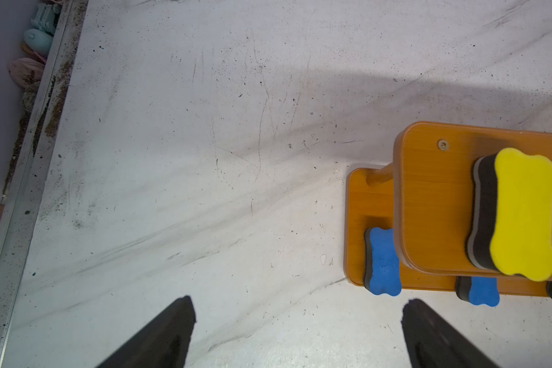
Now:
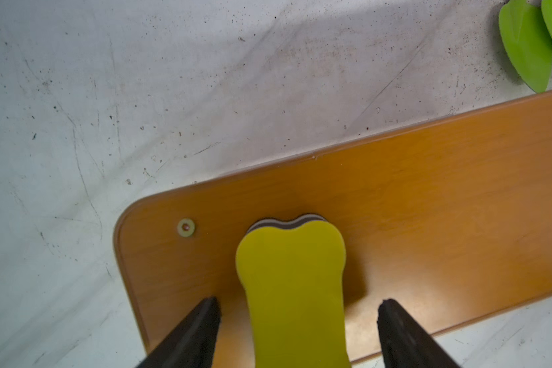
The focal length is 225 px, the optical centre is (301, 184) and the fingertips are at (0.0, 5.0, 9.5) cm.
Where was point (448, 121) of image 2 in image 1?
out of view
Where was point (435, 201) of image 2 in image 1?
out of view
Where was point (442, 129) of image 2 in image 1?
out of view
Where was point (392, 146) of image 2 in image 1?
out of view
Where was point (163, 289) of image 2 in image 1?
[421, 176]
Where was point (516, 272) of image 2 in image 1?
out of view
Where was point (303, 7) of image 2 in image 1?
[441, 73]
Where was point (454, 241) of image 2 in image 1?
out of view
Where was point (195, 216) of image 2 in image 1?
[449, 141]
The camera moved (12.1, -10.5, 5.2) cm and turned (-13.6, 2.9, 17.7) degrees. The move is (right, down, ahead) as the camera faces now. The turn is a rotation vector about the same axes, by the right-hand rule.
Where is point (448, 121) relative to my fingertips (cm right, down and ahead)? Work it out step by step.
In image 1: out of view, so can't triangulate
Depth by eye ≈ 10.2 cm
Right of the camera ≈ 6.7 cm
Down from the camera ≈ -2.7 cm
From the fingertips = (right, down, depth) - fingertips = (6.7, -2.7, 10.2) - (0.0, 5.0, 9.5) = (6.7, -7.7, 0.7) cm
Between the fingers? no
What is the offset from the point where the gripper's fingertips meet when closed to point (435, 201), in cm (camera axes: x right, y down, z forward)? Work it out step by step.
In image 1: out of view, so can't triangulate
Depth by eye ≈ 10.3 cm
Right of the camera = (x - centre x) * depth / focal length = (435 - 301) * 10.3 / 225 = 6.1 cm
Down from the camera = (y - centre y) * depth / focal length = (201 - 184) * 10.3 / 225 = 0.8 cm
From the fingertips = (right, down, depth) - fingertips = (6.1, 0.8, 10.3) - (0.0, 5.0, 9.5) = (6.1, -4.2, 0.8) cm
Between the fingers? no
